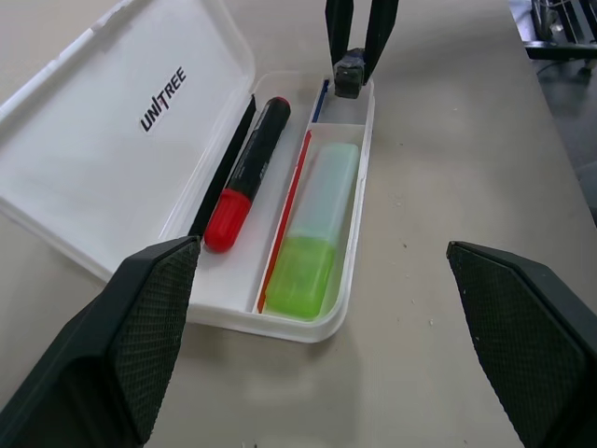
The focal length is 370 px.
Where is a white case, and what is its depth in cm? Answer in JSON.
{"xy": [106, 187], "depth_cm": 16.5}
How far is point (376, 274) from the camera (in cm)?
19.0
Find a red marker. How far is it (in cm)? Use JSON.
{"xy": [239, 193], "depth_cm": 21.3}
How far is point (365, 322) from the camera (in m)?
0.175
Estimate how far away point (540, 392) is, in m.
0.065
